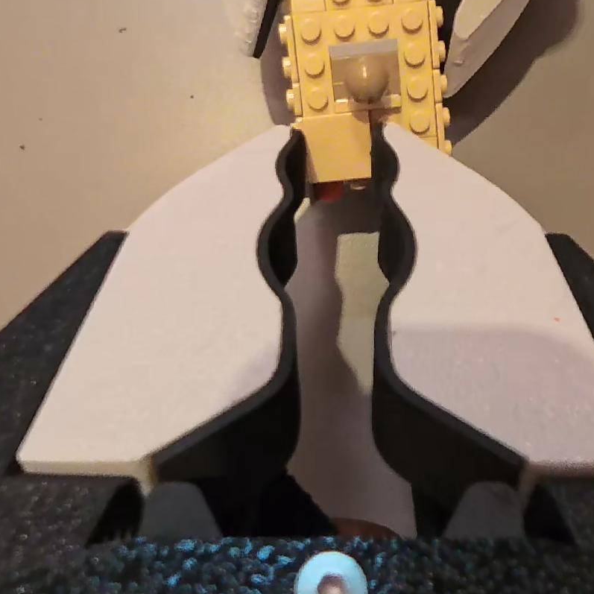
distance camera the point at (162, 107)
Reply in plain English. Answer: From the lens, the point at (162, 107) is about 18.9 cm away.
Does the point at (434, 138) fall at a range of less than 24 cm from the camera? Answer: Yes
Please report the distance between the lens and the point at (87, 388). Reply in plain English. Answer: The point at (87, 388) appears at a camera distance of 7.5 cm.
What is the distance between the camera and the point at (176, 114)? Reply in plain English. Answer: The camera is separated from the point at (176, 114) by 18.9 cm.
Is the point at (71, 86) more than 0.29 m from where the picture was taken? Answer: No
